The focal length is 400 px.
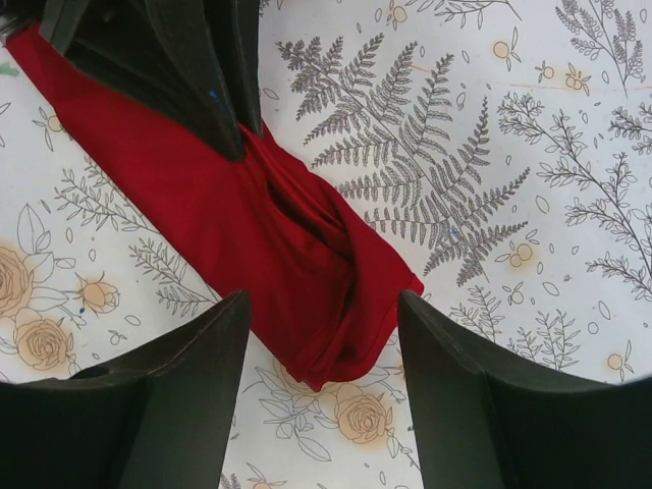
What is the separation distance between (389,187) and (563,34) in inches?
4.80

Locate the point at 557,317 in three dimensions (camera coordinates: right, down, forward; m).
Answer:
(0.124, 0.037, 0.213)

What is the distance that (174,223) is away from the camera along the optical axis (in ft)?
0.654

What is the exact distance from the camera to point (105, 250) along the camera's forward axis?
206 mm

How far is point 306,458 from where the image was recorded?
0.697ft

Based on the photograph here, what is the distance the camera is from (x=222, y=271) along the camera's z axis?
20.2 centimetres

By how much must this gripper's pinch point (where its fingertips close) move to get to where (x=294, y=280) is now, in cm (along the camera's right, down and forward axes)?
(-1.4, -0.3, 5.1)

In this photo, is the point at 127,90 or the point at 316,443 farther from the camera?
the point at 316,443

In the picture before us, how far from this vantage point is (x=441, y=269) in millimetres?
210

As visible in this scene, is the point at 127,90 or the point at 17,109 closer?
the point at 127,90

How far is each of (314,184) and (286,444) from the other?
5.41 inches

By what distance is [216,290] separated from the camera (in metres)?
0.205

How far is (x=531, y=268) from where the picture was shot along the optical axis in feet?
0.693

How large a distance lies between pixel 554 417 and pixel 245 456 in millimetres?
201

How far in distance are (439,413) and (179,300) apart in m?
0.154

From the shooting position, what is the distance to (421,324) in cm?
11.1

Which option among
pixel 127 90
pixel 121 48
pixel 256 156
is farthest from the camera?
pixel 256 156

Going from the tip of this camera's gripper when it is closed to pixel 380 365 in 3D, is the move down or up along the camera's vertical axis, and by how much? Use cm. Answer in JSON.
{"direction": "down", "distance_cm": 4.2}

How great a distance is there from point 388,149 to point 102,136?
5.65 inches

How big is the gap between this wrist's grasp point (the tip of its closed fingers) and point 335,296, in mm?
49

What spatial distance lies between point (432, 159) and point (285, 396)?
0.146 meters

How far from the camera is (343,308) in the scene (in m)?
0.195

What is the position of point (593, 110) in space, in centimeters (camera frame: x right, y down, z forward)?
(14.1, -7.3, 20.9)

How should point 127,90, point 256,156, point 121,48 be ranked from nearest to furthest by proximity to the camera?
point 121,48 < point 127,90 < point 256,156

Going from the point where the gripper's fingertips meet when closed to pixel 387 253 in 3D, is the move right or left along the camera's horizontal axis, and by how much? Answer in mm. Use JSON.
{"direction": "right", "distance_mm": 32}

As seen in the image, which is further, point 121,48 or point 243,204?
point 243,204

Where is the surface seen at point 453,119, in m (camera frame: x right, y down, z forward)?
(0.066, -0.067, 0.207)
